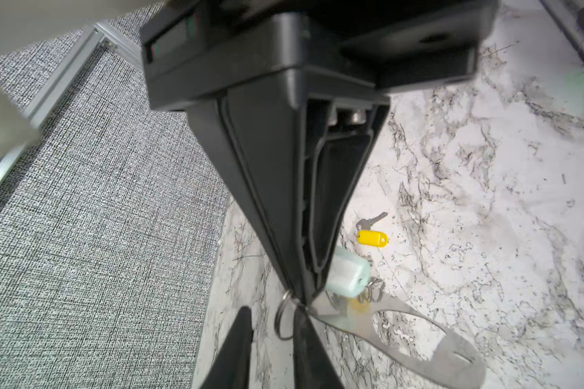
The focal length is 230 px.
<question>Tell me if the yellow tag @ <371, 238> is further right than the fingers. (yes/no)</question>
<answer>yes</answer>
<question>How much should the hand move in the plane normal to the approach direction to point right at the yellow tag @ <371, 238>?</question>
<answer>right by 167 mm and down by 146 mm</answer>
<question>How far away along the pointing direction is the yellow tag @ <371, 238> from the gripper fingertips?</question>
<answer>234 mm</answer>
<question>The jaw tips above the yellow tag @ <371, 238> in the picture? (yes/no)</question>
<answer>no</answer>
